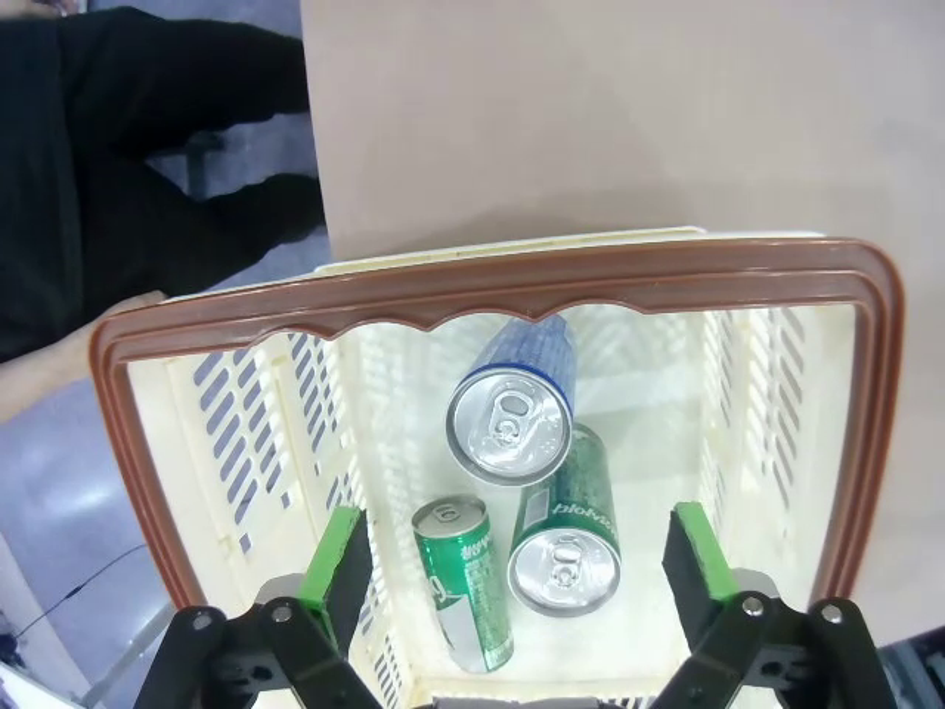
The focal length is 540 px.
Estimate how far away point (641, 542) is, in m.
0.357
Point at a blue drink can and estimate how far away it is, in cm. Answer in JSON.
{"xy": [510, 414], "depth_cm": 20.9}
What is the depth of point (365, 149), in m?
0.318
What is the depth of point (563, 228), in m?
0.312
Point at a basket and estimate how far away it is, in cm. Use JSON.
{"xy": [263, 406], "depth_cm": 25.5}
